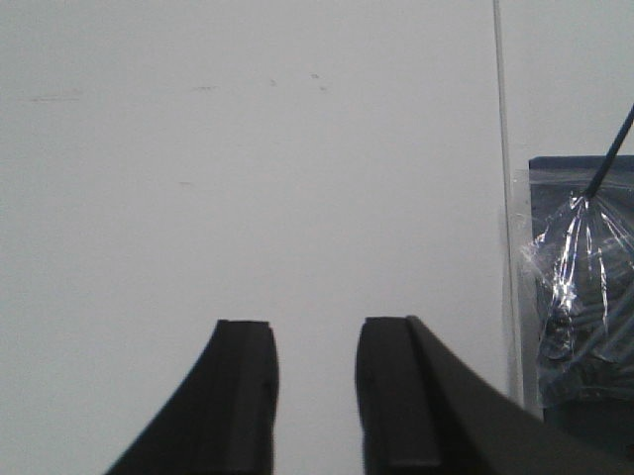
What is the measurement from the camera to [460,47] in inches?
26.29

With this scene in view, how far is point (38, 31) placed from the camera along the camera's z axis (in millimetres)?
613

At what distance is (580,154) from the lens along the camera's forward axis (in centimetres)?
63.7

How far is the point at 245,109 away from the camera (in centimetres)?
62.8

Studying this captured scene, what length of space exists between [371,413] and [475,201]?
1.918 feet

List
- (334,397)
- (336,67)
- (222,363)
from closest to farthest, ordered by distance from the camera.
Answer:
1. (222,363)
2. (334,397)
3. (336,67)

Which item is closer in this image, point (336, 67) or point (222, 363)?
point (222, 363)

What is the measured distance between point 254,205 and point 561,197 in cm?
38.1

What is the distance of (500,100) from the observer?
647 mm

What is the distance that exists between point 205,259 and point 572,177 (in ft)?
1.52

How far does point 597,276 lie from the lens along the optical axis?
1.843 ft

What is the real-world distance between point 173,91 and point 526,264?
0.49m

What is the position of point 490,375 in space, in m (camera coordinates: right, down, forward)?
(0.218, 0.192, 0.615)

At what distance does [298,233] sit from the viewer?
61.5 cm

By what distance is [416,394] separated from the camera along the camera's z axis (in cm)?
8.8

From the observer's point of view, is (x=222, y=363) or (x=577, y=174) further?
(x=577, y=174)

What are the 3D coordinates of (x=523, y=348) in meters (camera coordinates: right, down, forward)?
(0.256, 0.157, 0.610)

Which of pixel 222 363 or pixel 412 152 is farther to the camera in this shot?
pixel 412 152

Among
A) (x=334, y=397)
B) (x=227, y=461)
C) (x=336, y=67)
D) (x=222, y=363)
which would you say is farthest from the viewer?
(x=336, y=67)

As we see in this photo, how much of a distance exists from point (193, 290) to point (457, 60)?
0.46 m

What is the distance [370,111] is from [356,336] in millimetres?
291

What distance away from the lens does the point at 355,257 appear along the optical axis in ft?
2.02

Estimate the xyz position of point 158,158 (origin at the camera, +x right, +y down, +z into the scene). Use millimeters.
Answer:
(-199, -80, 612)
